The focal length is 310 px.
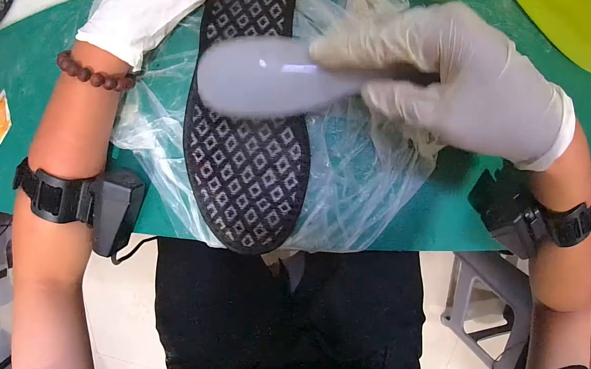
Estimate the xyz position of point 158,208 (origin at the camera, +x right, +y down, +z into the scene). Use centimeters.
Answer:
(-10.9, 1.9, 23.0)

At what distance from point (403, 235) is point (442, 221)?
0.118 ft

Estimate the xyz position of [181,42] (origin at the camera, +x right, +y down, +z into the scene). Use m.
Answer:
(-0.085, -0.111, 0.208)

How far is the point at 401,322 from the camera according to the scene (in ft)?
1.253

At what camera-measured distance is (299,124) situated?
0.704ft

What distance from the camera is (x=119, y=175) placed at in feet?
0.635

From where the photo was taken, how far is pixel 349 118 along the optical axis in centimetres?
21.5

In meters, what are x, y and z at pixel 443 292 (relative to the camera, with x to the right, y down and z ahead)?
(0.572, 0.399, 1.027)

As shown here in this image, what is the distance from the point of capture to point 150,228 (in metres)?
0.233

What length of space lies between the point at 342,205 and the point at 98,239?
0.186 m

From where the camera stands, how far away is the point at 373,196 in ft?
0.742

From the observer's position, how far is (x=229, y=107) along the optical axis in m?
0.189

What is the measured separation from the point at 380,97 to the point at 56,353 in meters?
0.289

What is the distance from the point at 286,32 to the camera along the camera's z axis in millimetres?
204

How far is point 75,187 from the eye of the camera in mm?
182
